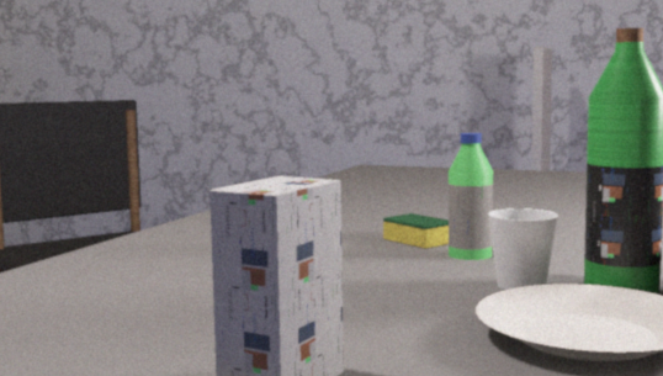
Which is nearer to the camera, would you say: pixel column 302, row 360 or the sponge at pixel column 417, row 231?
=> pixel column 302, row 360
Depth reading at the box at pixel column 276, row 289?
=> around 618 mm
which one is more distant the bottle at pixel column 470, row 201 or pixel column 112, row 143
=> pixel column 112, row 143
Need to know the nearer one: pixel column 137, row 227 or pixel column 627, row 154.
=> pixel column 627, row 154
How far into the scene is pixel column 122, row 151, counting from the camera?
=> around 2392 mm
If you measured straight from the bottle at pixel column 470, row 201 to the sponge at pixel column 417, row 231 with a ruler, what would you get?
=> around 126 mm
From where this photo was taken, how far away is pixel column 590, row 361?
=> around 721 mm
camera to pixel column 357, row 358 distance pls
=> around 746 mm
